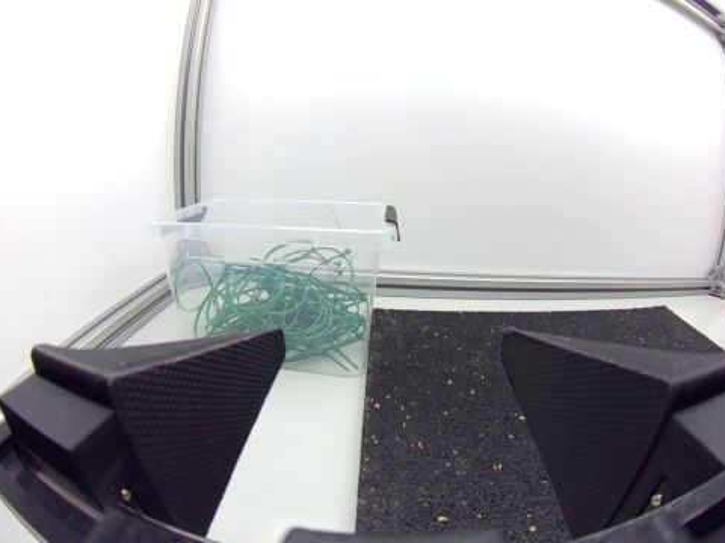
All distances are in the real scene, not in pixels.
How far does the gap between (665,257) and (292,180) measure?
0.878 m

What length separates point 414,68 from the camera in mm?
515

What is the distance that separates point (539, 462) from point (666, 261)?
28.57 inches

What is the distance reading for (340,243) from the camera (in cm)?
30.7

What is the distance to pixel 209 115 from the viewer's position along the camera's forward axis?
56.2 centimetres

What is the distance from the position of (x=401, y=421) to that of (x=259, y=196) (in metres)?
0.480

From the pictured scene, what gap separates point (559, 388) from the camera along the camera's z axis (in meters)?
0.068

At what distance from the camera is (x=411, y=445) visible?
26.8 centimetres

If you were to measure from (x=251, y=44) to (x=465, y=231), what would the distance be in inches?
21.35

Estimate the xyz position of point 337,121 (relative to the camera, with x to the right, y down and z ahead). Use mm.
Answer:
(-47, -261, 558)

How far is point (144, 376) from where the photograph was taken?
0.050 metres

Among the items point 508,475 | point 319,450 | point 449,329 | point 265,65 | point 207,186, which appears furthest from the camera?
point 207,186

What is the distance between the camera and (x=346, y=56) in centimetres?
51.5

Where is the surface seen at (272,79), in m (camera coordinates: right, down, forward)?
(-0.170, -0.343, 0.535)

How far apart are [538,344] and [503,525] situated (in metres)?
0.200

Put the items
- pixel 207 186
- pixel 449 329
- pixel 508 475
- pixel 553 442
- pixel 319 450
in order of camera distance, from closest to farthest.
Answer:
pixel 553 442 < pixel 508 475 < pixel 319 450 < pixel 449 329 < pixel 207 186

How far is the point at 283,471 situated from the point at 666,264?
2.977 feet

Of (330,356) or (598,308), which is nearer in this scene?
(330,356)

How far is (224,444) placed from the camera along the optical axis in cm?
7.4

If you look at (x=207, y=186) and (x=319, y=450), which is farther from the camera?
(x=207, y=186)

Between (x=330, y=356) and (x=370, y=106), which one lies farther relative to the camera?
(x=370, y=106)

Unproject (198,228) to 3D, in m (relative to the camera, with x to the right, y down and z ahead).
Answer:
(-0.168, -0.041, 0.320)

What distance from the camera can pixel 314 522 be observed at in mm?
201
